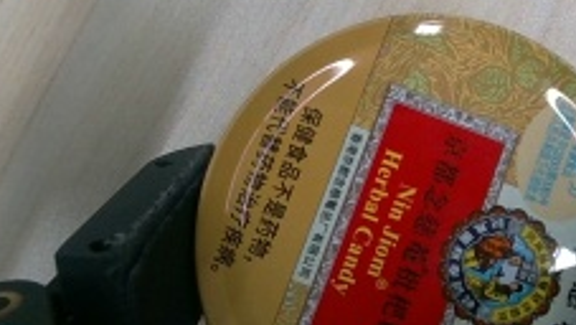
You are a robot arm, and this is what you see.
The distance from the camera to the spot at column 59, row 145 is 5 inches.
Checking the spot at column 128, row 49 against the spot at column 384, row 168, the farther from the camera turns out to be the spot at column 128, row 49.
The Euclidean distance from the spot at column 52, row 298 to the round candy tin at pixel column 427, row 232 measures 2 inches.
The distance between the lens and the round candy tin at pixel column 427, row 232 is 3 inches.
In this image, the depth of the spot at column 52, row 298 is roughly 3 inches.
